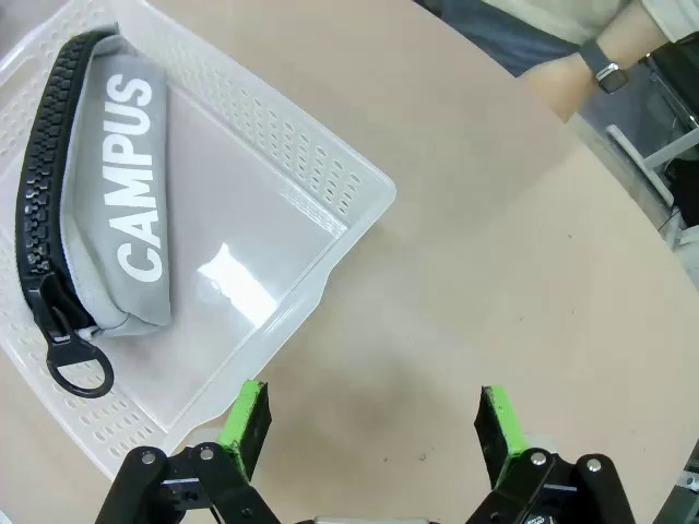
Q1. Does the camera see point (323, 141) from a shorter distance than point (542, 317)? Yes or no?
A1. yes

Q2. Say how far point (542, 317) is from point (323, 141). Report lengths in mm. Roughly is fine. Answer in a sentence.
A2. The estimated distance from point (323, 141) to point (542, 317) is 208 mm.

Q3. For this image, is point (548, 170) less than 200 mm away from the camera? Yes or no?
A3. no

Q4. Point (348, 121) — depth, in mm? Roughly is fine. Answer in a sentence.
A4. Point (348, 121) is at a depth of 286 mm.

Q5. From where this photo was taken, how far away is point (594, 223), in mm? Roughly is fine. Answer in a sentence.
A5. The picture puts point (594, 223) at a depth of 301 mm.

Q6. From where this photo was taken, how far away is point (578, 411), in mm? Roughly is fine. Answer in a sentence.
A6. Judging by eye, point (578, 411) is 271 mm from the camera.

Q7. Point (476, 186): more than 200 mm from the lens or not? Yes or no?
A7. yes

